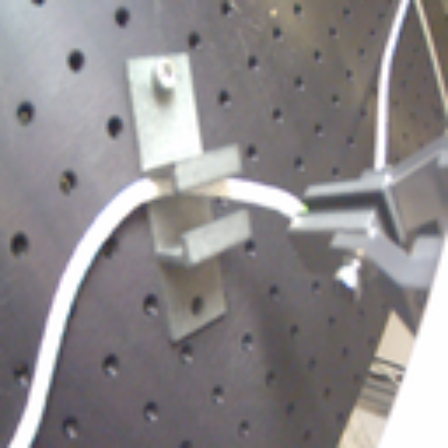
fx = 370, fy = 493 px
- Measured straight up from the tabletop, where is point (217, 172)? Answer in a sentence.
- Its height is 29 mm.
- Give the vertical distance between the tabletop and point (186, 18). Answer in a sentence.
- Its height is 0 mm.
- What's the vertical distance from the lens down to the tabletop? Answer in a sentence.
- It's 133 mm up.
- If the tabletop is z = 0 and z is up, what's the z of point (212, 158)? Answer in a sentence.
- It's 28 mm up.
